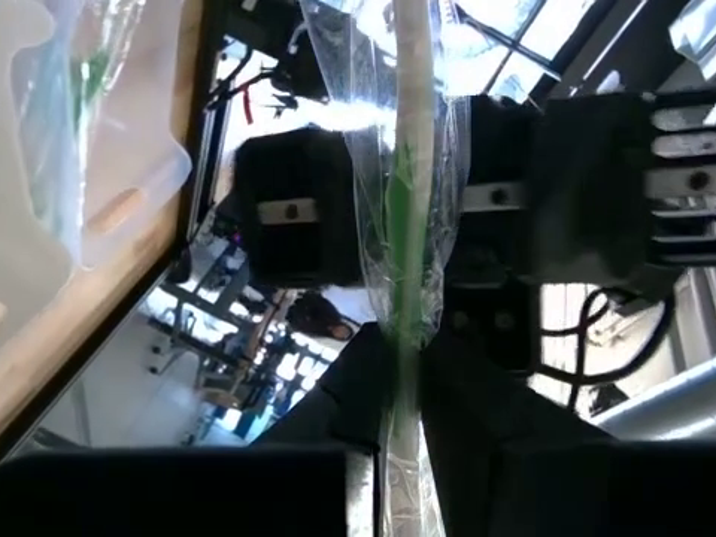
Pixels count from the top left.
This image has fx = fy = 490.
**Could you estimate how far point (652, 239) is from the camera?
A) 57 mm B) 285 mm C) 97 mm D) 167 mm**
D

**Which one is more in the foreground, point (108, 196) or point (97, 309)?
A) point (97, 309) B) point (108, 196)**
B

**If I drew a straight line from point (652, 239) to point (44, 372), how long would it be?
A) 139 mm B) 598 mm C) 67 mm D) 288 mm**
B

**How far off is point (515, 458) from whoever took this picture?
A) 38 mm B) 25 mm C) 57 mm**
C

